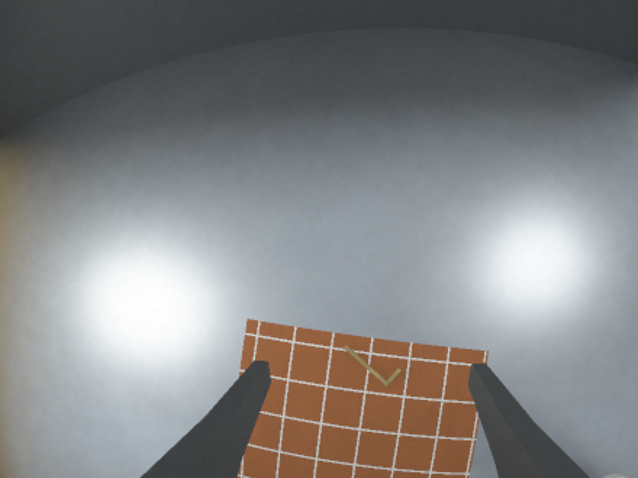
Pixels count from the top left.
[request] The spot at <184, 87> is how far from the hex key at <374, 372>?
(A) 58.1 cm
(B) 124.4 cm
[reply] A
[request] Range to the spot at <534, 388>?
(A) 73.7 cm
(B) 16.9 cm
(C) 35.3 cm
[reply] C
[request] How far does the hex key at <374, 372> lie from the point of view of this shot?
(A) 112.1 cm
(B) 38.8 cm
(C) 66.0 cm
(D) 22.8 cm
[reply] B
